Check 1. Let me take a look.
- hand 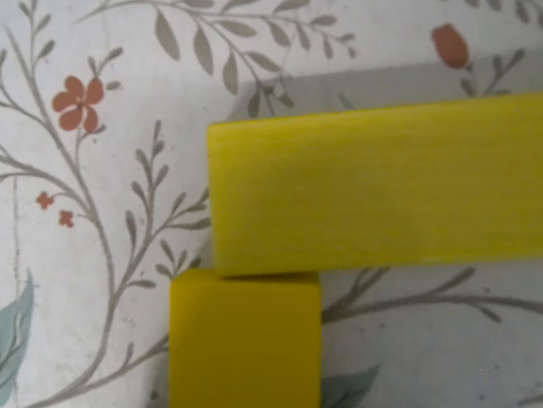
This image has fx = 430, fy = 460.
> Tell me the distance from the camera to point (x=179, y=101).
That's 10.0 centimetres.
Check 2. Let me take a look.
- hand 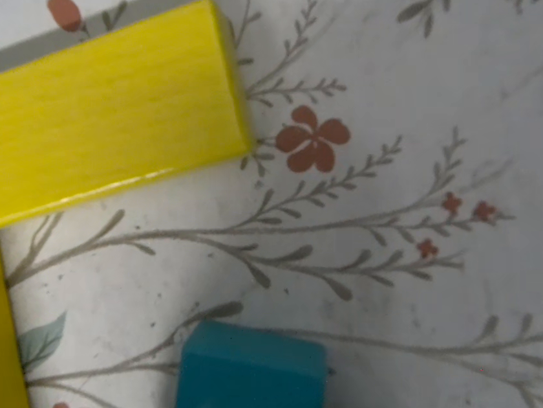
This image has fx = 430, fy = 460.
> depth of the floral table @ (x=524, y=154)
The floral table @ (x=524, y=154) sits about 9.2 centimetres away.
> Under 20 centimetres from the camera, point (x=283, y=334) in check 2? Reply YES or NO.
YES
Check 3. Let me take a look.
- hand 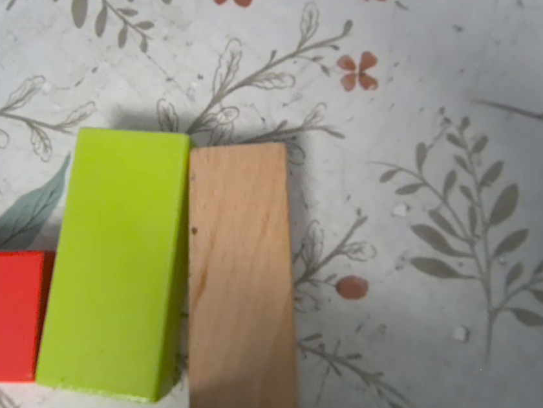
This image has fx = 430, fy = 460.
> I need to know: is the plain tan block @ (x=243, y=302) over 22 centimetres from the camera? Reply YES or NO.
NO
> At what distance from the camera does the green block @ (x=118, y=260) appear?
Roughly 10.2 centimetres from the viewpoint.
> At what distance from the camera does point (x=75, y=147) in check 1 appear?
Depth: 10.2 centimetres.
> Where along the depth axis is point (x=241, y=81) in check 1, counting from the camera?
About 9.9 centimetres.
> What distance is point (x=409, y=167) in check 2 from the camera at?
I'd say 9.4 centimetres.
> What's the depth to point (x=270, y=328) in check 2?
That's 10.0 centimetres.
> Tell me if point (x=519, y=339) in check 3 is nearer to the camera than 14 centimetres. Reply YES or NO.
YES
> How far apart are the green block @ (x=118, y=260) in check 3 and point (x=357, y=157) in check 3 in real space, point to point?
Approximately 6.5 centimetres.
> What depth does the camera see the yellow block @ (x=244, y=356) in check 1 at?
The depth is 8.6 centimetres.
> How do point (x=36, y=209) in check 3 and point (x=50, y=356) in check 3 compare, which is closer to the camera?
That's point (x=50, y=356) in check 3.
